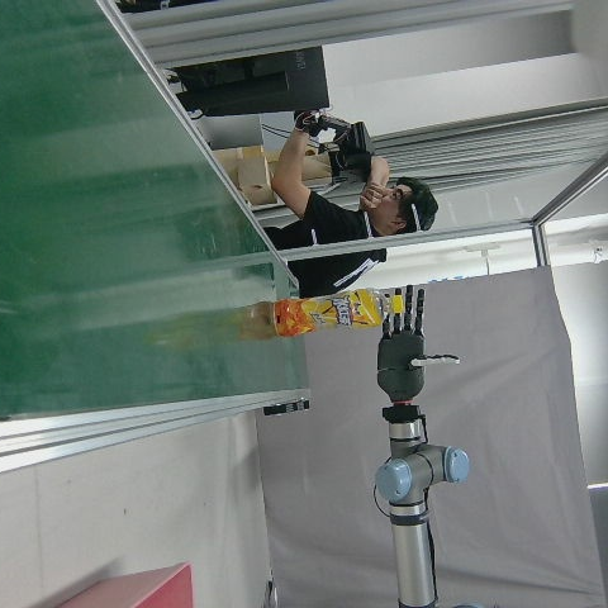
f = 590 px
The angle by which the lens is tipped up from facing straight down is 85°.
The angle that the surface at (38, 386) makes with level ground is 0°.
